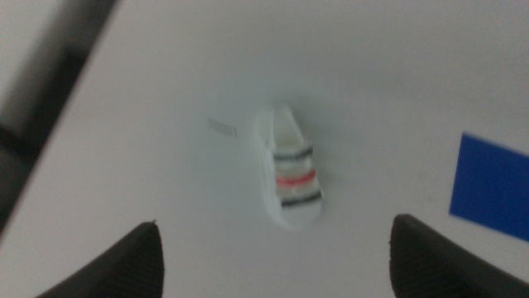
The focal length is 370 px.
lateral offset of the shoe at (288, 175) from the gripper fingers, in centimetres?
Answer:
1.8 centimetres right.
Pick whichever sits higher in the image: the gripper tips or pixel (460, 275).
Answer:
The gripper tips.
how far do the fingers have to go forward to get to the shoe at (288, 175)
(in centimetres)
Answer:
20.7 centimetres.
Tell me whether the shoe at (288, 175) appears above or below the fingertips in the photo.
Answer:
Above.
